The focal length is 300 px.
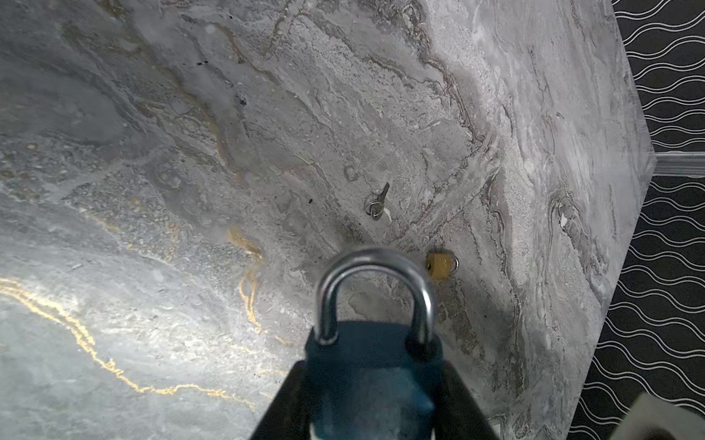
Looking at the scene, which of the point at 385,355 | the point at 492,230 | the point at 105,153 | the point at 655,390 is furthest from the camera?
the point at 655,390

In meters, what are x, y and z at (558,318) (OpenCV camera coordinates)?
(0.331, 0.147, 0.463)

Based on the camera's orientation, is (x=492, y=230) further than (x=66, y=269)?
Yes

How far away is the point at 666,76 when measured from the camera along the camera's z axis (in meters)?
0.494

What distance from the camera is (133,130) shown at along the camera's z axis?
6.70 inches

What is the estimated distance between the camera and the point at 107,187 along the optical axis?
16.9 centimetres

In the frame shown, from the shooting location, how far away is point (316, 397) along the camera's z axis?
0.266 feet

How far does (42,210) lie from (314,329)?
162 millimetres

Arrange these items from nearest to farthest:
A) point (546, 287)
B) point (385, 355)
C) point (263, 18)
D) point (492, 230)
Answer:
point (385, 355), point (263, 18), point (492, 230), point (546, 287)

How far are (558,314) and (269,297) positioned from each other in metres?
0.463

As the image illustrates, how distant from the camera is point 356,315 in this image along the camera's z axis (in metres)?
0.264

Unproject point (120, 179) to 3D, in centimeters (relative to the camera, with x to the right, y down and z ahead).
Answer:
(-12.4, -2.1, 17.1)

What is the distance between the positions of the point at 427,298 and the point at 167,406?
0.670 feet

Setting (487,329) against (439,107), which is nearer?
(439,107)

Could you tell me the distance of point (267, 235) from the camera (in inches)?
8.45

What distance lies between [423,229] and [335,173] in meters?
0.108

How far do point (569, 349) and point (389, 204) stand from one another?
0.472 metres

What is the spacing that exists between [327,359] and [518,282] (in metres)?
0.385

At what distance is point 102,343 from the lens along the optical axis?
0.591ft

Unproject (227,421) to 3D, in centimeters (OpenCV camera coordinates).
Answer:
(-8.5, 13.0, 22.3)

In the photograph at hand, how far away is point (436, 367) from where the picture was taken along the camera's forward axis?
7.8 cm

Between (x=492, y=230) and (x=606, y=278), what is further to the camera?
(x=606, y=278)

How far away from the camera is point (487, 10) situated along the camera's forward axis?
0.288 m
